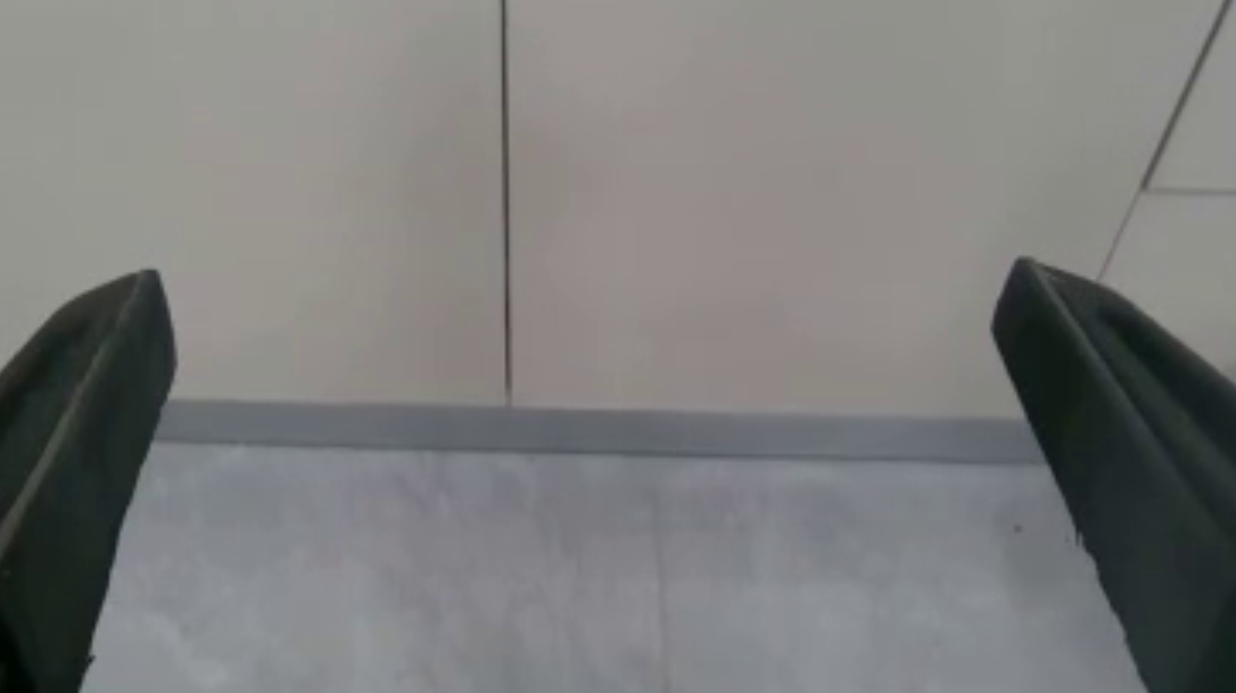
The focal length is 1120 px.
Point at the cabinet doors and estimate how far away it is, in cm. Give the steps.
Position in the image: (855, 35)
Opposite edges: (510, 71), (1189, 71)
Span in pixels = 1189 - 510 = 679 px
True span ≈ 42.2 cm
Distance from the camera = focal length * true span / span in pixels = 1120 * 42.2 / 679 = 69.6 cm
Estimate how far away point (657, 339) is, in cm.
86.6
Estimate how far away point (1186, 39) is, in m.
0.67
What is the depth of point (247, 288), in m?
0.84
